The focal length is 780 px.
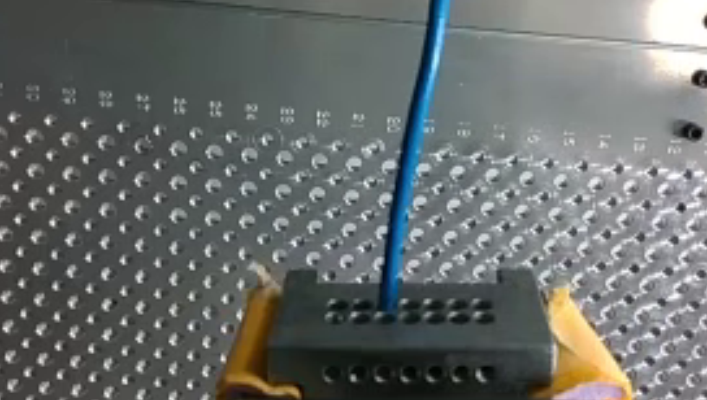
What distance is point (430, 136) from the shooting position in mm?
441

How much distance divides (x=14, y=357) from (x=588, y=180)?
0.366 meters

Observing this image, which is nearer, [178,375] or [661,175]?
[661,175]

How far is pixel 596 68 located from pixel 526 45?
0.041 metres

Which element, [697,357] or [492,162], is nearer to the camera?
[492,162]

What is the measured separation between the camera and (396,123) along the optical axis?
440 mm

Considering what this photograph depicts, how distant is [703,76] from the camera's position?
1.375 ft

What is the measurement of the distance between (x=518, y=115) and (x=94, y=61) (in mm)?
235

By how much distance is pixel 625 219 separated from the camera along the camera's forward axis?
1.486 ft

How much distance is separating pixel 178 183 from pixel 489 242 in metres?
0.185

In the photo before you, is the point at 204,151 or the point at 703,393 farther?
the point at 703,393

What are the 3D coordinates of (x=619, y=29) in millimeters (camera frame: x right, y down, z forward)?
(144, -92, 418)

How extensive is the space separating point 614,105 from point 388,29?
5.22 inches

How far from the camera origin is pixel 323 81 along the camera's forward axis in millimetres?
435

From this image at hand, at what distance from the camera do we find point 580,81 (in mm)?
427

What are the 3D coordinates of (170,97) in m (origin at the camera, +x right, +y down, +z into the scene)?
(-0.101, -0.057, 0.442)

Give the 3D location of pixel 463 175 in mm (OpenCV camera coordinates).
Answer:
(64, -14, 448)

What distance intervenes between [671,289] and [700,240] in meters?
0.034

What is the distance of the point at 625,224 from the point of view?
0.453m

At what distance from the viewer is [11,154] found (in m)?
0.456

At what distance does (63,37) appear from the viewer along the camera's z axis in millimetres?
435
